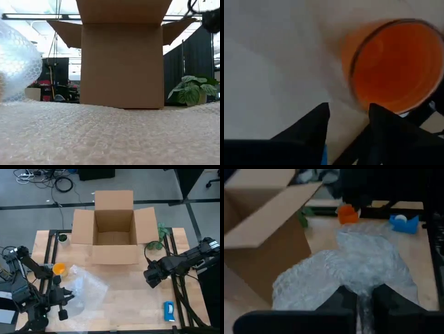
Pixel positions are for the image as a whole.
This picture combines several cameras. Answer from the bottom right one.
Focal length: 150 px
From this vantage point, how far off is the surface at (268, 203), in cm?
36.6 cm
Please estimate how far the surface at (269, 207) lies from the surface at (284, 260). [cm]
16.6 cm
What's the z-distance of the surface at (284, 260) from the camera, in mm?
453 mm
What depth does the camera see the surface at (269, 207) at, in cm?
34.7 cm
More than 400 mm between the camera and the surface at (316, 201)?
Yes
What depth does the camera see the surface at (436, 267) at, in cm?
47.1 cm
